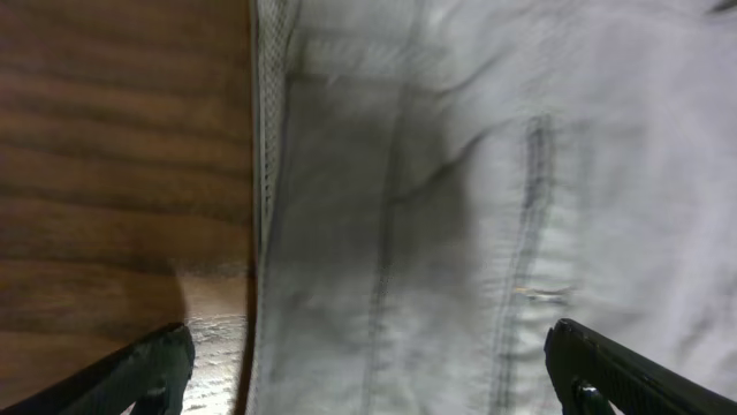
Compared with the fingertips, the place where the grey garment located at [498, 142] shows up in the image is higher.
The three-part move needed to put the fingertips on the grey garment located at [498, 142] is 5.5 centimeters right, 2.7 centimeters up and 8.7 centimeters forward.
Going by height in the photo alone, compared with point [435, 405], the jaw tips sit higher.
